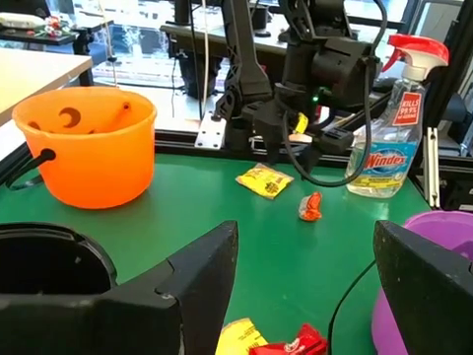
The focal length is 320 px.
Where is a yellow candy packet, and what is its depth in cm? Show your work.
Location: (261, 178)
Opposite edges: (245, 172), (282, 189)
Span in pixels = √((282 − 245)² + (189 − 172)²) = 41 px
Physical span ≈ 7.6 cm
Depth = focal length × physical span ÷ span in pixels = 320 × 7.6 ÷ 41 = 59.3 cm
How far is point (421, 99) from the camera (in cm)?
48.7
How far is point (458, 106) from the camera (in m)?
2.179
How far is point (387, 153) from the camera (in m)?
0.527
